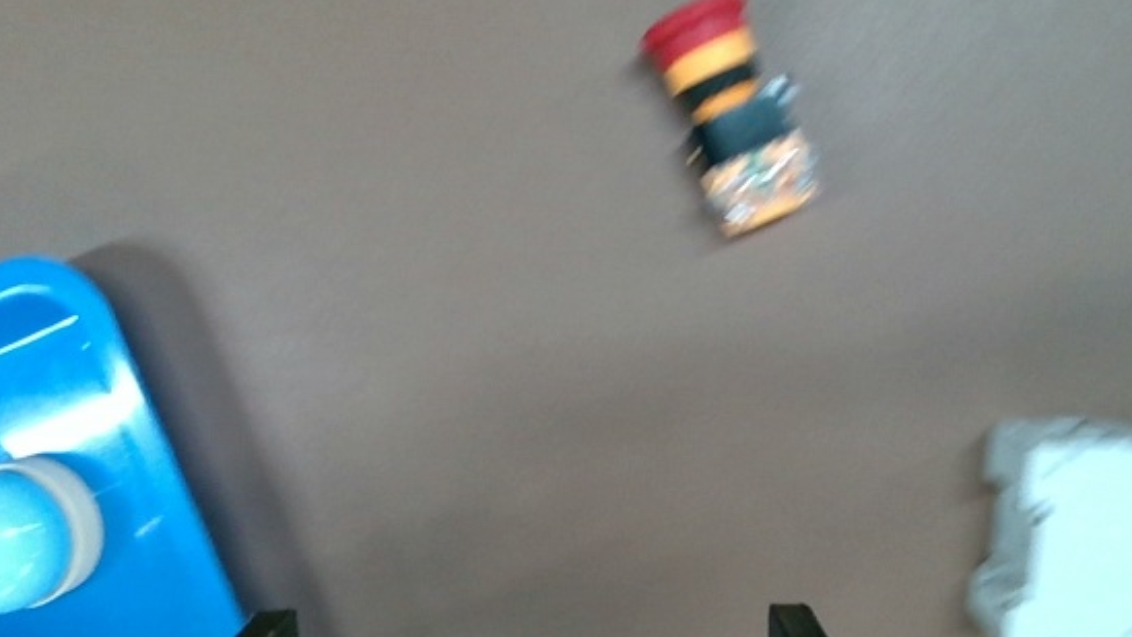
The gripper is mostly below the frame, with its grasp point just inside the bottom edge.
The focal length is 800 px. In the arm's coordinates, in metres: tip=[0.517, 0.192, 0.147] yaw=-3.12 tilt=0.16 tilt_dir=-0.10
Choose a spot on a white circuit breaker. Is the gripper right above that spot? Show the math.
White circuit breaker: pixel (1102, 545)
Where the gripper would land: (614, 444)
Gap right in the picture ≈ 0.166 m
Gap up in the picture ≈ -0.024 m
Picture right, in the arm's axes = (cos(yaw), sin(yaw)) = (cos(-3.12), sin(-3.12)) = (-1.000, -0.022)
Picture up, in the arm's axes = (-sin(yaw), cos(yaw)) = (0.022, -1.000)
Move = gap right * picture right + gap up * picture up = 0.166 * (-1.000, -0.022) + (-0.024) * (0.022, -1.000) = (-0.167, 0.020) m
Goal = tip + move = (0.517, 0.192) + (-0.167, 0.020) = (0.350, 0.212) m
Length of the move = sqrt((-0.167)^2 + 0.020^2) = 0.168 m
Lined up (within 0.02 m)? 0.168 >= 0.02, so no
